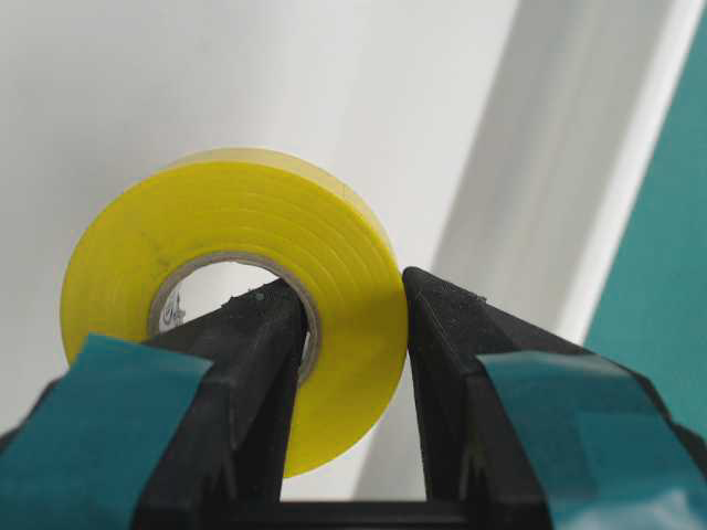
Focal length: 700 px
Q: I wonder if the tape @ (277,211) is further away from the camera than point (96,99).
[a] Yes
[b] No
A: b
